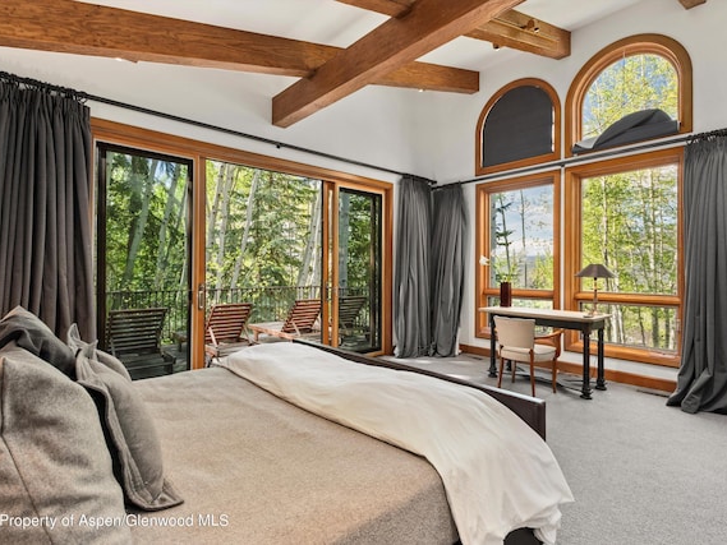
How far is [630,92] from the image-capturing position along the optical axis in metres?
4.34

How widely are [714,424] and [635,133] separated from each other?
8.89 ft

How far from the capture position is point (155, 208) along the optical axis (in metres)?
3.57

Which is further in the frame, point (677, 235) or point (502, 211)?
point (502, 211)

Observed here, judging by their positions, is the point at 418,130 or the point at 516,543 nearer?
the point at 516,543

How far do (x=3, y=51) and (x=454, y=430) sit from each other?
368cm

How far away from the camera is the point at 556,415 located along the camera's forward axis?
3.33 m

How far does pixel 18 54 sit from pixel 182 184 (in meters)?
1.36

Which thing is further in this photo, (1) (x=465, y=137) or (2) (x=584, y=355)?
(1) (x=465, y=137)

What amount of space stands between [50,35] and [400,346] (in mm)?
4432

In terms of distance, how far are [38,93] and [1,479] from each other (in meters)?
3.09

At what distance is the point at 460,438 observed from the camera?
1341 millimetres

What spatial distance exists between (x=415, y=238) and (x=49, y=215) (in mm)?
3924

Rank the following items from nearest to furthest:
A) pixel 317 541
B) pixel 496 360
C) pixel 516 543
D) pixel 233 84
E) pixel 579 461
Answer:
pixel 317 541
pixel 516 543
pixel 579 461
pixel 233 84
pixel 496 360

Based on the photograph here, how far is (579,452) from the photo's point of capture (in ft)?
8.70

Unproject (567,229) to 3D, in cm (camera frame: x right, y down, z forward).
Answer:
(228, -48, 468)

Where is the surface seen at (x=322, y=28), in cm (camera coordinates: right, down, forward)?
(-36, -212, 362)

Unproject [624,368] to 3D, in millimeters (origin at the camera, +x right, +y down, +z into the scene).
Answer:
(2648, 973, 4285)

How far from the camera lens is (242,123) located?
13.2ft

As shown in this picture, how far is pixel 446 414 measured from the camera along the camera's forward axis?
4.66 ft

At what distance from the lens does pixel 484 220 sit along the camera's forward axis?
558cm

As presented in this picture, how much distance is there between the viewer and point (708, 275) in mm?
3558

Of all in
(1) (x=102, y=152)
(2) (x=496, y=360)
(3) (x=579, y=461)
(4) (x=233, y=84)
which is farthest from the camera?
(2) (x=496, y=360)
